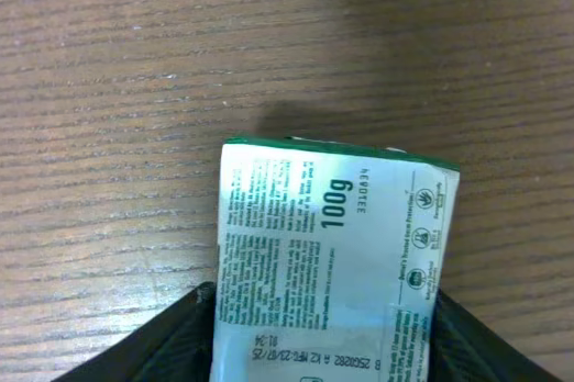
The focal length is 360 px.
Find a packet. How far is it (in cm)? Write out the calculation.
Location: (337, 208)
Opposite edges: (220, 258), (440, 269)
Size in the image = √((440 − 220)² + (269 − 258)²) = 220 px
Actual size ≈ 4.8 cm
Distance from the camera = focal length × actual size ÷ size in the image = 360 × 4.8 ÷ 220 = 7.9 cm
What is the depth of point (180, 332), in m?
0.070
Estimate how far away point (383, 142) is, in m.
0.110
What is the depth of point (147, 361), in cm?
5.8
